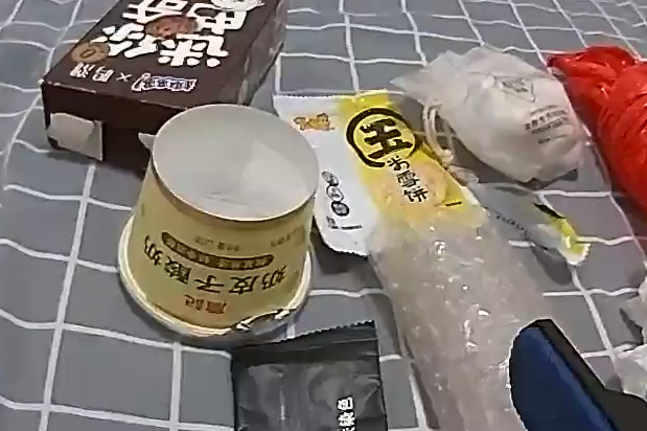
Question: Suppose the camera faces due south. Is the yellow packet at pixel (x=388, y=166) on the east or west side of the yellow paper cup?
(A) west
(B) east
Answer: A

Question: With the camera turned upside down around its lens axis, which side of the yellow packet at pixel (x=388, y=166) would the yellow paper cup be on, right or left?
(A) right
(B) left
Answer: A

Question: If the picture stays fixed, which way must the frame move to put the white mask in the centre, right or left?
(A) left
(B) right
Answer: B

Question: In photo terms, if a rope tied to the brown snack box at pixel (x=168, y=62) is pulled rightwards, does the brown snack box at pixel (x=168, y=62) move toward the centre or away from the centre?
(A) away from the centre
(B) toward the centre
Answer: B

